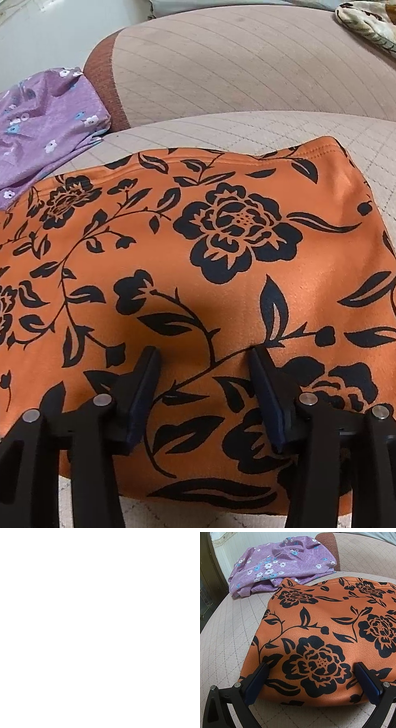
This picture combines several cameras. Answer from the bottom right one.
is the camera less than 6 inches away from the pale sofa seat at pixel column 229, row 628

No

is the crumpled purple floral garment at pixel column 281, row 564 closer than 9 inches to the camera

No

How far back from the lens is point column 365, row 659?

About 3.7 inches

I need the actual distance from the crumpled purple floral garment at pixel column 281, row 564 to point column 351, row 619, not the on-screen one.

About 11.5 inches

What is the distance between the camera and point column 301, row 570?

About 11.5 inches

